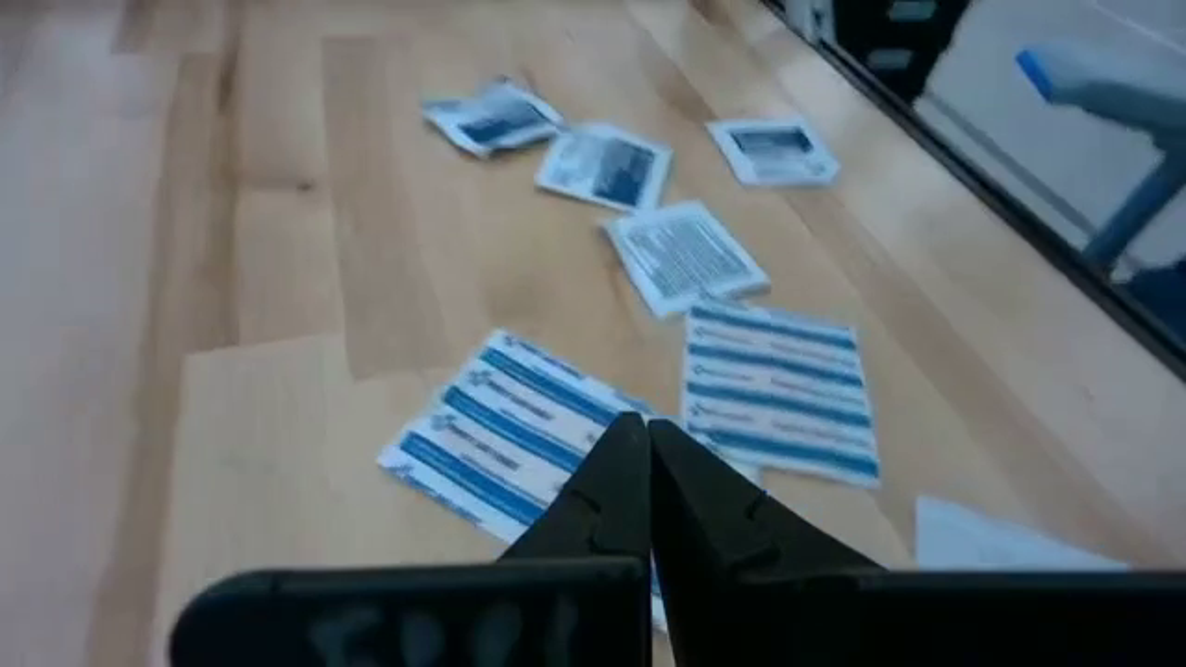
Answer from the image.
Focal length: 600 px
[request] Which side of the frame should the arm head for if it wants to avoid the blue-striped bandage packet located at (775, 406): left or right?
[reply] left
[request] One statement says the blue-striped bandage packet located at (775, 406) is right of the image centre; another says it is left. Which should be rejected, the second or the first?
[reply] the second
